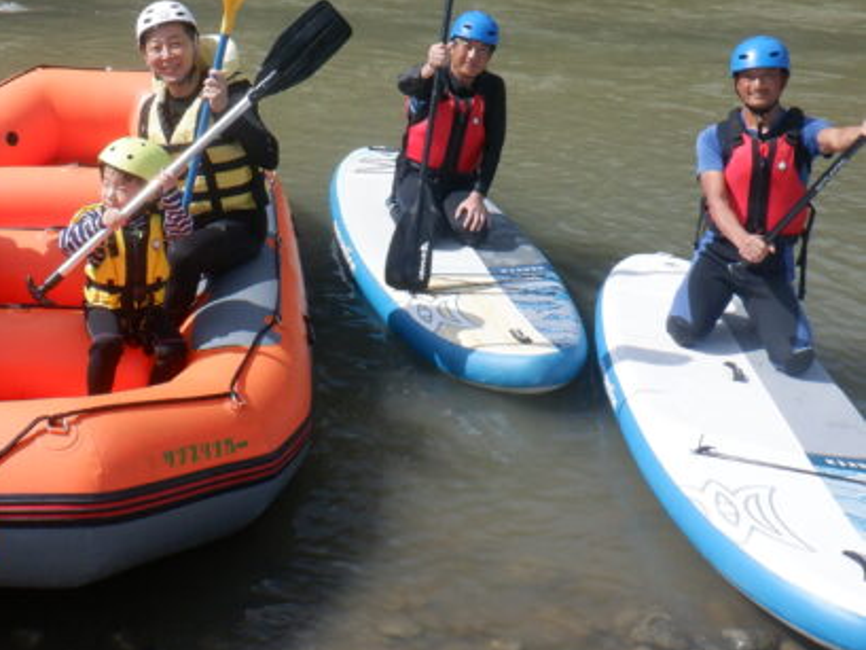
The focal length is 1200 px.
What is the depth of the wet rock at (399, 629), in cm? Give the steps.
Edge pixels: (378, 629), (420, 629)
Physical size ≈ 10.3 cm
Size in pixels = 420 − 378 = 42 px
Distance = focal length × physical size ÷ size in pixels = 1200 × 10.3 ÷ 42 = 294.3 cm
